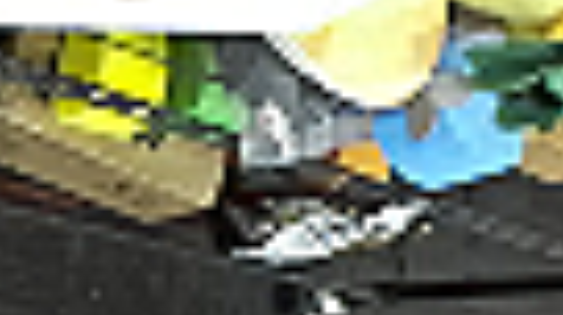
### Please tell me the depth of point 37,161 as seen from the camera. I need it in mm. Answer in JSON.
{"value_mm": 754}

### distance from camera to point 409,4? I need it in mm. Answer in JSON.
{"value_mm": 493}

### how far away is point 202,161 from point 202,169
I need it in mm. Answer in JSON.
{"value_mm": 10}

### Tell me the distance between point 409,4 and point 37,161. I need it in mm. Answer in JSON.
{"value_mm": 435}

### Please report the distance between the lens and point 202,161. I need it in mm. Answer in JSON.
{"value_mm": 800}

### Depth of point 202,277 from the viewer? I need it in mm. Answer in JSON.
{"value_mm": 1185}

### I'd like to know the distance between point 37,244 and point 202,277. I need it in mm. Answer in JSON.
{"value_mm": 290}

